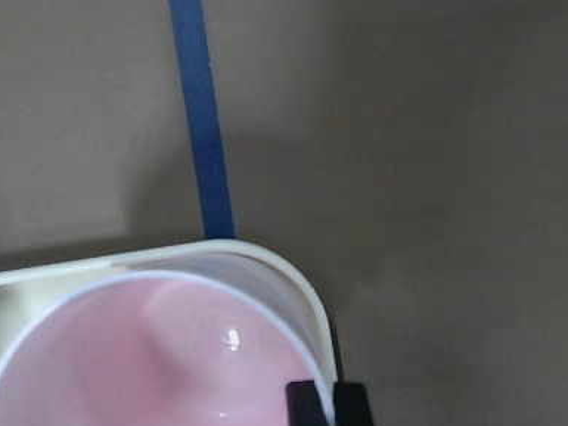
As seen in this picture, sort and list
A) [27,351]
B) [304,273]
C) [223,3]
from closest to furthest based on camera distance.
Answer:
[27,351] < [223,3] < [304,273]

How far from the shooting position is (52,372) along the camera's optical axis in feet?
0.596

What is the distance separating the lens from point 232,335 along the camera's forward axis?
22.8 centimetres

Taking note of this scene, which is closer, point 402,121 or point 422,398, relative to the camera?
point 402,121

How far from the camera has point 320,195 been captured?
0.225 meters

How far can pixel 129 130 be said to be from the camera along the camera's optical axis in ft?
0.720

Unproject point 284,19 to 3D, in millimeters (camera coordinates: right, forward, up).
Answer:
(0, 211, 60)

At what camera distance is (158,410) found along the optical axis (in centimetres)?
22.0

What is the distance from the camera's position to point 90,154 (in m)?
0.221

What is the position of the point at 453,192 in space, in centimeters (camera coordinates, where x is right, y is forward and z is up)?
(5.6, 22.5, 0.7)

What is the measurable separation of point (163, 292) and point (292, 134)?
6.7 centimetres

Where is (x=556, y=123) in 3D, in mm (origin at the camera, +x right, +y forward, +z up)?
(88, 219, 29)

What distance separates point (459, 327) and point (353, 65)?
96mm

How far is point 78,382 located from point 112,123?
80 mm

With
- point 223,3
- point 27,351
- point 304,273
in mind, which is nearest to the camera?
point 27,351

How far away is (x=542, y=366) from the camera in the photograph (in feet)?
0.786

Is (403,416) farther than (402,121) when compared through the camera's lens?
Yes

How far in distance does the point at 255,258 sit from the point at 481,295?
77 millimetres

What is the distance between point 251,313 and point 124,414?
0.163ft

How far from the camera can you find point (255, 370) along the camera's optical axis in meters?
0.231

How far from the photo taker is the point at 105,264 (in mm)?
227

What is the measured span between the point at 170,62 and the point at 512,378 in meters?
0.158

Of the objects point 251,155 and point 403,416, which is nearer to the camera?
point 251,155
